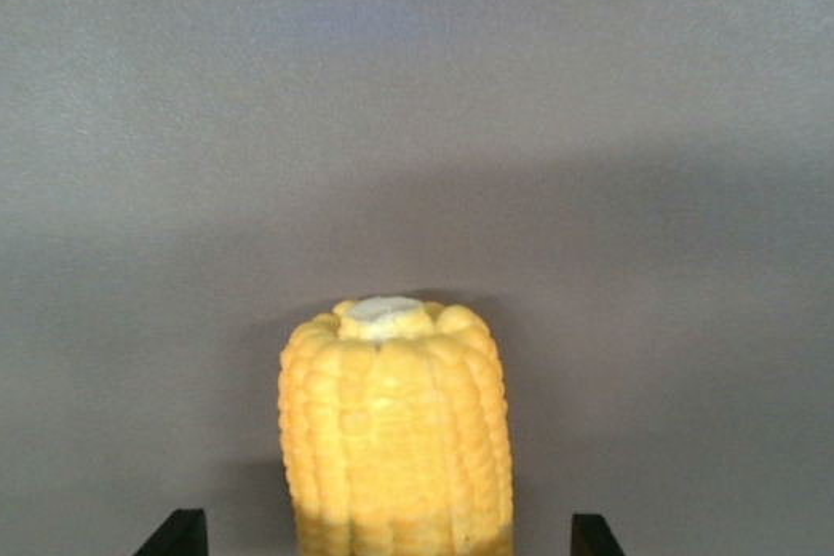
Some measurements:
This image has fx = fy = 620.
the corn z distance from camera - 12 cm
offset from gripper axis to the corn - right 0 cm; up 3 cm
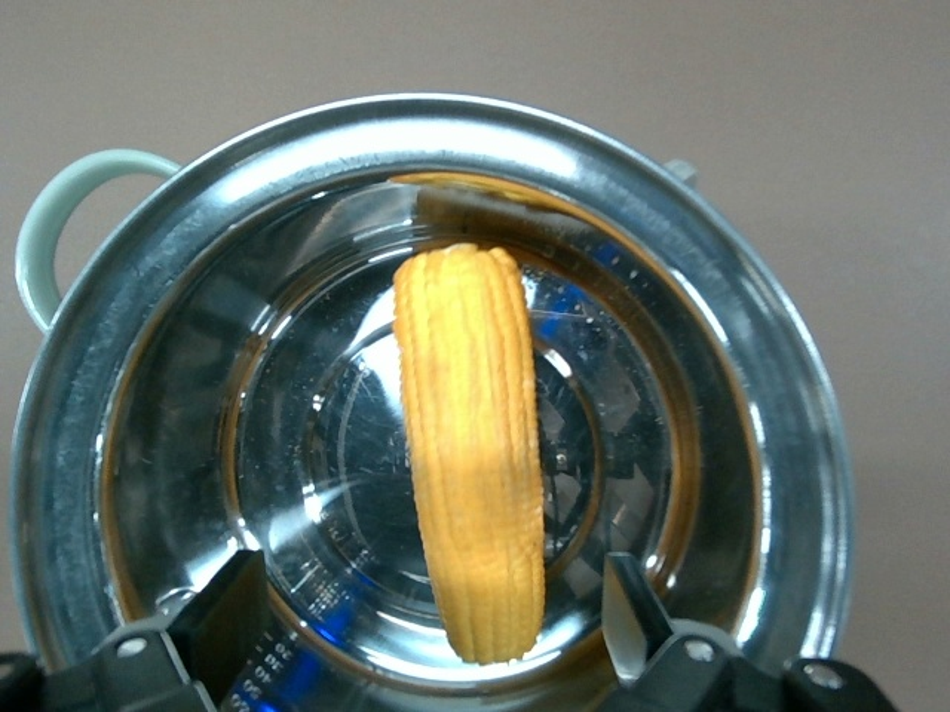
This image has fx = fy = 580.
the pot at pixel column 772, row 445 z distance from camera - 16 cm
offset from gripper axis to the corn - right 1 cm; up 3 cm
